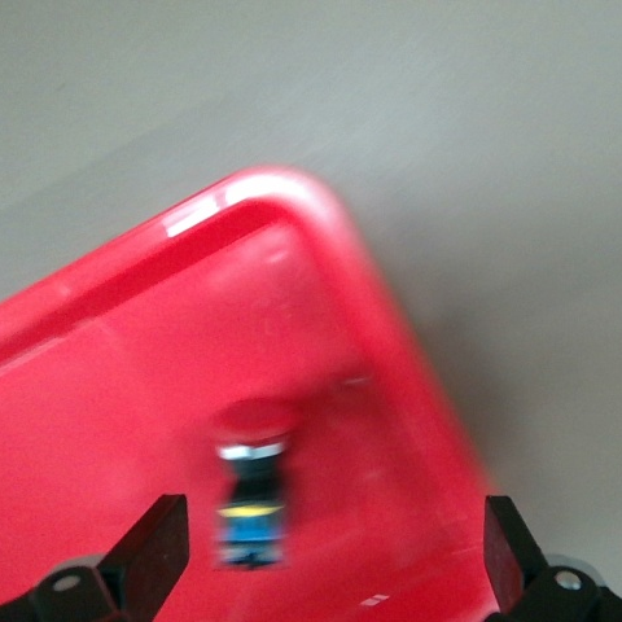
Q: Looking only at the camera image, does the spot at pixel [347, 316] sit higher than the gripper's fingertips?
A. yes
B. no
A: A
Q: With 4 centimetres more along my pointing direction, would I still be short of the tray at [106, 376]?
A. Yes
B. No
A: A
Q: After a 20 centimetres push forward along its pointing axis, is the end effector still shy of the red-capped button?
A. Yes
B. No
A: B
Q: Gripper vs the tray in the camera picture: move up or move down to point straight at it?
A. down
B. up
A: B
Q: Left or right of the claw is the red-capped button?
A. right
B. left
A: B
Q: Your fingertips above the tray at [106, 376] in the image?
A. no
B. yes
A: A
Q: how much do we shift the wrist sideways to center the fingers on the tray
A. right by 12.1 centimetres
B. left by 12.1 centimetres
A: B
